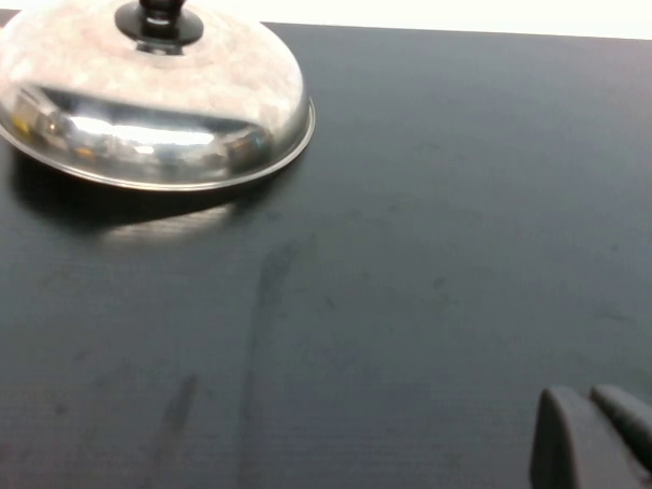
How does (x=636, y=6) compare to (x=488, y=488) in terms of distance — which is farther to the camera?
(x=636, y=6)

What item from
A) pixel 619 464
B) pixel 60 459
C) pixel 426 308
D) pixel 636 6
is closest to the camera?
pixel 619 464

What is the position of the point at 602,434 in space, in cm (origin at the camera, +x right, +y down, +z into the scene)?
(4.0, 2.8, 9.5)

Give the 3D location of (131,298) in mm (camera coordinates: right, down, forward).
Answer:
(-100, 28, 335)

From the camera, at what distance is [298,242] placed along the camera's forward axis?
38.2 cm

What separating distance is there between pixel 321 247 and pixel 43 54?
0.670 ft

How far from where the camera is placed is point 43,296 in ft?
1.081

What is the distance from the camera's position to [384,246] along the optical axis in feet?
1.273

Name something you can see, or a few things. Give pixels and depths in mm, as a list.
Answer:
- lid (146,95): 390 mm

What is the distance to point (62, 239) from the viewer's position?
1.191 feet

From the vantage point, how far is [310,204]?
0.411m

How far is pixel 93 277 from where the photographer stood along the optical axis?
0.343m

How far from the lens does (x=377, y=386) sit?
1.015ft

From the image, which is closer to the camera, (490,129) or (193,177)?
(193,177)

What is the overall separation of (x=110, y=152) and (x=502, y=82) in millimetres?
351

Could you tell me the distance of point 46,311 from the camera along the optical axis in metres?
0.322

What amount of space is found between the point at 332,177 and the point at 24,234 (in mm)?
190

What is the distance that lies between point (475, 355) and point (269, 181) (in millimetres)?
178
